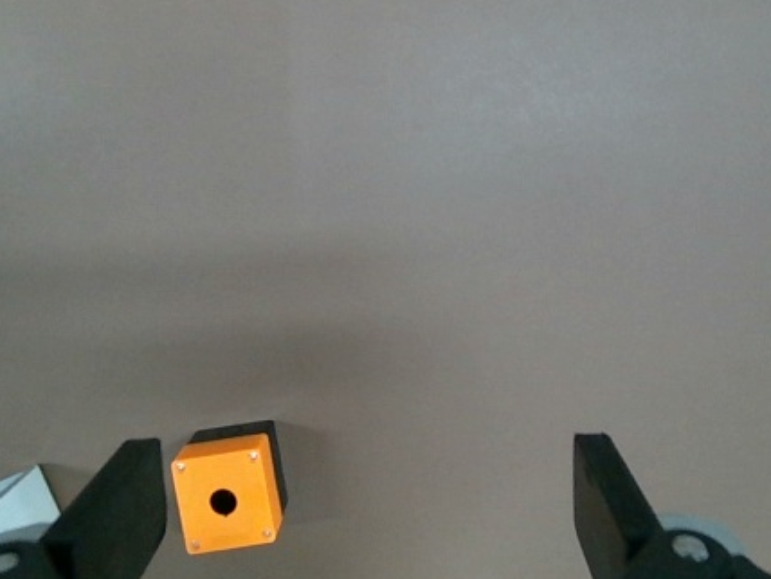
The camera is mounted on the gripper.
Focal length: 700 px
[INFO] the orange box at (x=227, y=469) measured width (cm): 8.2
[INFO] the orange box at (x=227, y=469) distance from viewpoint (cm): 54.6
